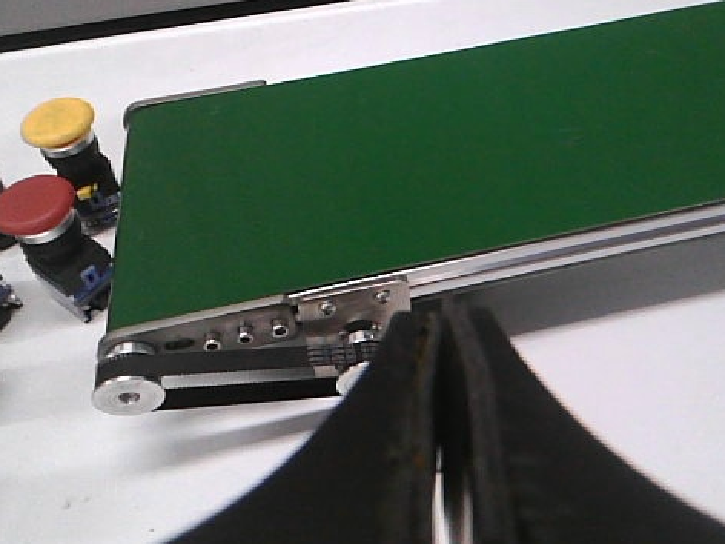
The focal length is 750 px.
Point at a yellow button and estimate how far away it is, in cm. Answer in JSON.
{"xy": [59, 122], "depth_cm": 40.8}
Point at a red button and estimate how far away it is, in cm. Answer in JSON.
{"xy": [34, 205], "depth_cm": 36.5}
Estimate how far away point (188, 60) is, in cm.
56.4
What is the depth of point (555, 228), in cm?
34.2
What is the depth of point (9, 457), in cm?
35.7
